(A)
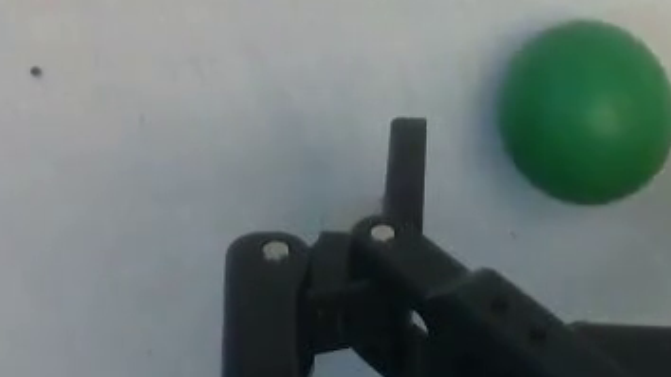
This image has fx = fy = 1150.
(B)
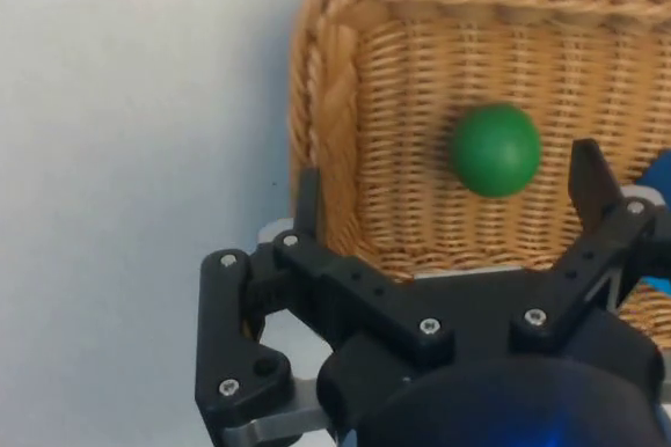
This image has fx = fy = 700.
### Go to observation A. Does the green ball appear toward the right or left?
right

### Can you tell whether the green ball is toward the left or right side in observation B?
right

